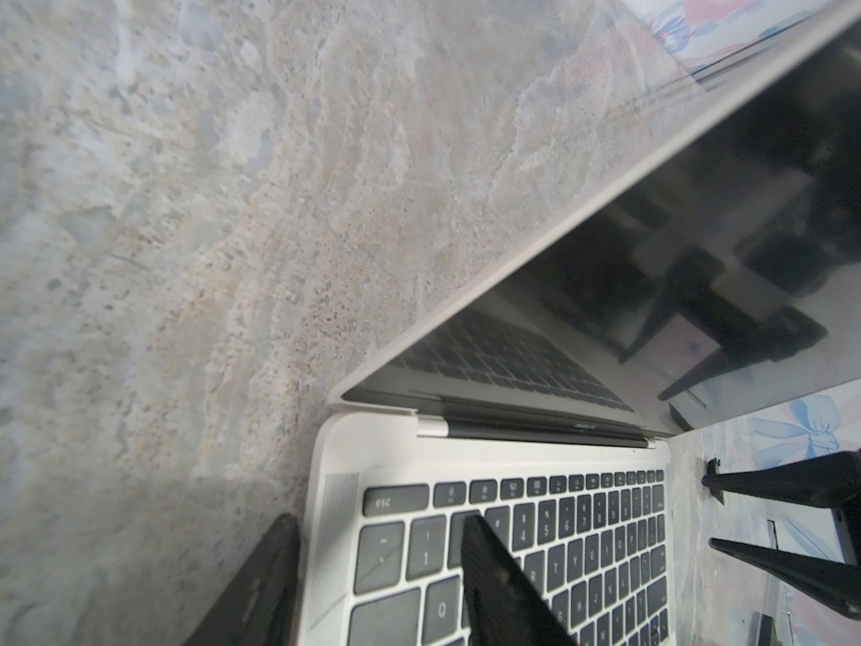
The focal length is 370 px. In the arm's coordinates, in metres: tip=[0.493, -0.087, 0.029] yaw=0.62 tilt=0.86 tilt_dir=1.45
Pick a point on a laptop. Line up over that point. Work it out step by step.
Laptop: at (466, 414)
Going straight down, the gripper lands at: (366, 520)
Offset right in the image ≈ 0.043 m
Offset up in the image ≈ 0.023 m
Image right, in the arm's axes = (cos(yaw), sin(yaw)) = (cos(0.62), sin(0.62)) = (0.814, 0.581)
Image up, in the arm's axes = (-sin(yaw), cos(yaw)) = (-0.581, 0.814)
Move = offset right × image right + offset up × image up = 0.043 × (0.814, 0.581) + 0.023 × (-0.581, 0.814) = (0.022, 0.044) m
Goal = tip + move = (0.493, -0.087) + (0.022, 0.044) = (0.515, -0.043) m
Length of the move = √(0.022² + 0.044²) = 0.049 m
Already lined up (within 0.02 m)? 0.049 ≥ 0.02, so no
